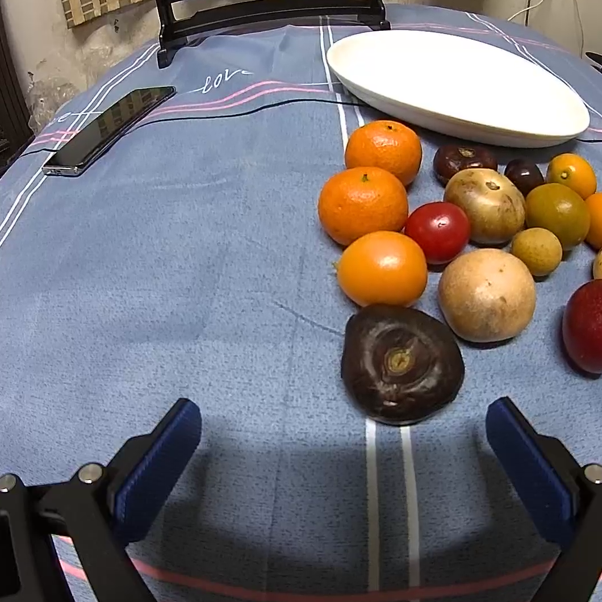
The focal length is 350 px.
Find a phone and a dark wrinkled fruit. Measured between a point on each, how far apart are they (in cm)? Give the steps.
Phone: at (101, 133), depth ≈ 25.2 cm
Dark wrinkled fruit: at (404, 369), depth ≈ 12.0 cm
Offset across the image ≈ 31.7 cm
Depth offset = 25.2 - 12.0 = 13.2 cm
Distance = √(offset across the image² + depth offset²) = √(31.7² + 13.2²) = 34.3 cm
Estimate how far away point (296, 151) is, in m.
0.223
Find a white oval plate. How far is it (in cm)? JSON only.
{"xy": [460, 87], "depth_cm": 28.9}
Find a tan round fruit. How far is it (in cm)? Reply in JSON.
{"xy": [485, 292], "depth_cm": 12.9}
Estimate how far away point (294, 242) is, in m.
0.178
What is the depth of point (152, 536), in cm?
9.3
